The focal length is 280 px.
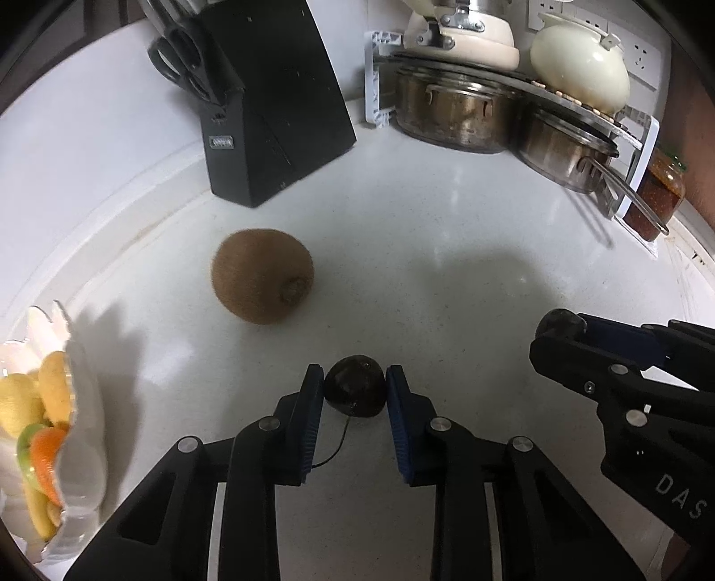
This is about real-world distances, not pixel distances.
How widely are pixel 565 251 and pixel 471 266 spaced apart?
0.376 feet

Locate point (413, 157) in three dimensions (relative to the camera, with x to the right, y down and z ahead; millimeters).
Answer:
(74, -182, 302)

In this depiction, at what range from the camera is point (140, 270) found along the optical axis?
0.205 m

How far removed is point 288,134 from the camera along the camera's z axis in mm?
220

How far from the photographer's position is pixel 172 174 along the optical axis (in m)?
0.233

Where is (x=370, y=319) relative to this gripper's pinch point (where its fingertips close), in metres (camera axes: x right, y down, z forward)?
(0.010, -0.025, 0.032)

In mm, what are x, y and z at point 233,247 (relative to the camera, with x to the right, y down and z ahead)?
(-67, -31, 139)

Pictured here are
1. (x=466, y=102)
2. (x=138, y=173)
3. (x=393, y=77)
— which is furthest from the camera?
(x=393, y=77)

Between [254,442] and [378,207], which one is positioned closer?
[254,442]

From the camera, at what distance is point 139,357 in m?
0.149

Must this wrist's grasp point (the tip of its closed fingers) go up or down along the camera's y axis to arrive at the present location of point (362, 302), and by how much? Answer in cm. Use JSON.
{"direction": "up", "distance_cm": 3.6}

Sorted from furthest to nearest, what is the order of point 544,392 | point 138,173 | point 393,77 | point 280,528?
point 393,77 > point 138,173 > point 544,392 > point 280,528

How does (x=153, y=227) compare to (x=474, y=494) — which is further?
(x=153, y=227)

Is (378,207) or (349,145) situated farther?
(349,145)

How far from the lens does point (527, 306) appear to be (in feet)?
0.532

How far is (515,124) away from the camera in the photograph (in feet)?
0.961

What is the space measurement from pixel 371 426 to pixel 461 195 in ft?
0.759

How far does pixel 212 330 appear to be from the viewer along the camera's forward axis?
0.533 ft

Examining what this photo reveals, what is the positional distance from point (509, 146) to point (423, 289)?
1.149ft

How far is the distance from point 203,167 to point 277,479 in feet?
1.060

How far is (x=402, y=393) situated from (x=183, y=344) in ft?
0.471

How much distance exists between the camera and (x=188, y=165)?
242 millimetres

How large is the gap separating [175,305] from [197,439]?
146mm

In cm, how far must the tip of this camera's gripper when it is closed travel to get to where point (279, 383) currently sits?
4.2

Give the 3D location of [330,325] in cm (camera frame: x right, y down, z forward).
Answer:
(-1.4, 1.3, 16.2)

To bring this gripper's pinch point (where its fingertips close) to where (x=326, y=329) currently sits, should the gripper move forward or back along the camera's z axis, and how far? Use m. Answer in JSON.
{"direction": "forward", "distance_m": 0.030}

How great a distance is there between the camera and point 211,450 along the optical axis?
0.068 meters
